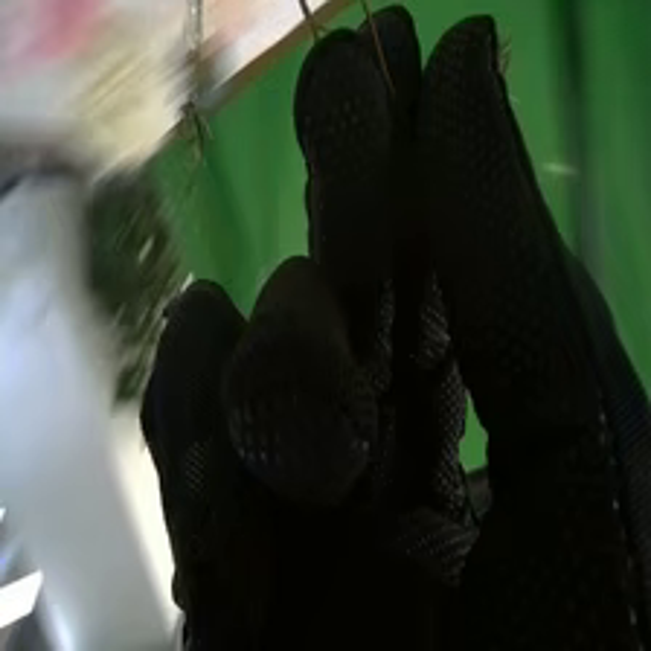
In this picture, how far from the camera is the spot at 97,515 in metres? Tell me briefly. -> The spot at 97,515 lies at roughly 2.64 m from the camera.
In this picture, how far from the camera is the spot at 10,239 in metres? Tell me briefly. -> The spot at 10,239 lies at roughly 2.31 m from the camera.
In this picture, how far from the camera is the spot at 33,478 in metres? Tell me briefly. -> The spot at 33,478 lies at roughly 2.59 m from the camera.
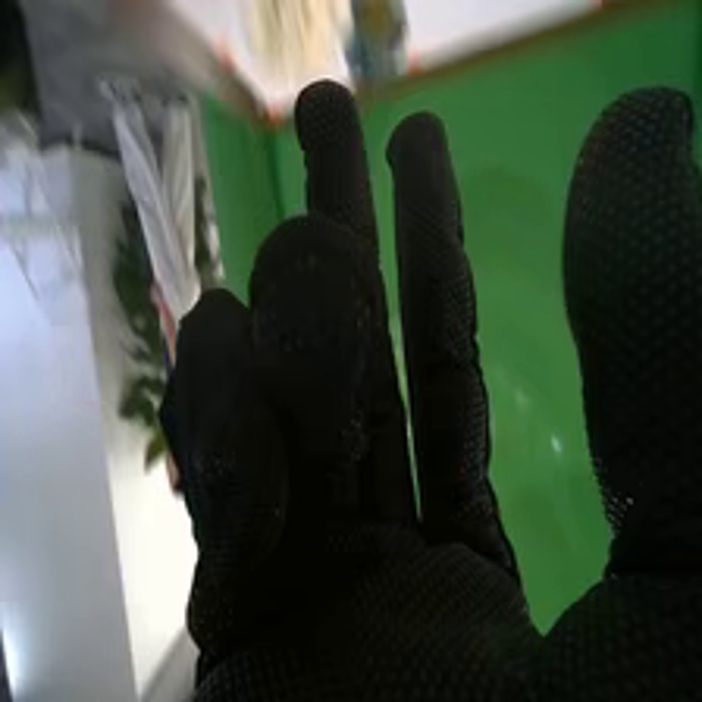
In this picture, how far from the camera is the spot at 54,606 in metres? Tell me briefly. -> The spot at 54,606 lies at roughly 2.54 m from the camera.
In this picture, how far from the camera is the spot at 565,405 in metres? Tell me briefly. -> The spot at 565,405 lies at roughly 1.20 m from the camera.
In this picture, how far from the camera is the spot at 133,550 in metres? Tell me briefly. -> The spot at 133,550 lies at roughly 2.60 m from the camera.
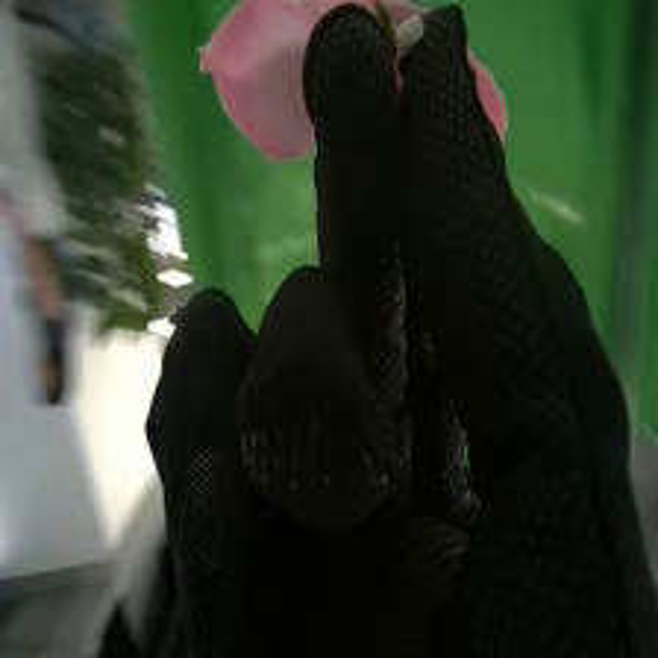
In this picture, how far from the camera is the spot at 60,591 in metres? Tell me briefly. -> The spot at 60,591 lies at roughly 2.67 m from the camera.
In this picture, how far from the camera is the spot at 151,580 in metres? Tell me briefly. -> The spot at 151,580 lies at roughly 2.86 m from the camera.
In this picture, how far from the camera is the spot at 118,289 in metres? Tell me briefly. -> The spot at 118,289 lies at roughly 2.65 m from the camera.
